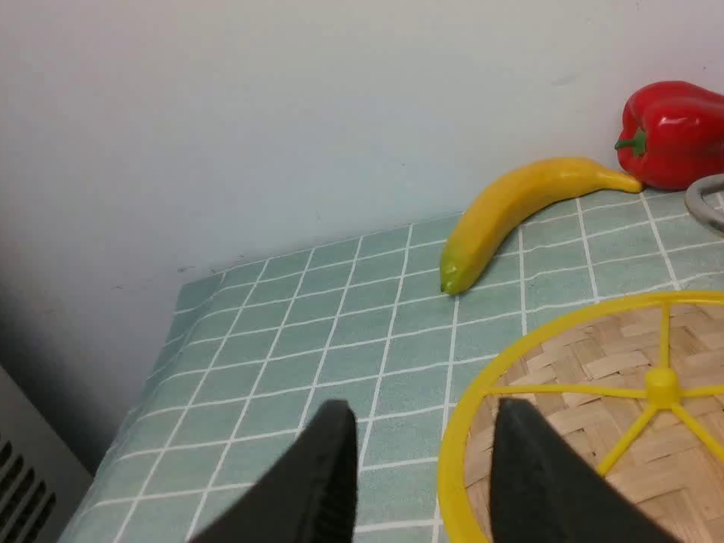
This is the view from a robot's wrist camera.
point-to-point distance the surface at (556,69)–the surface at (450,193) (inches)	5
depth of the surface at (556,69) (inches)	20
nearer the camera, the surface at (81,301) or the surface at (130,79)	surface at (130,79)
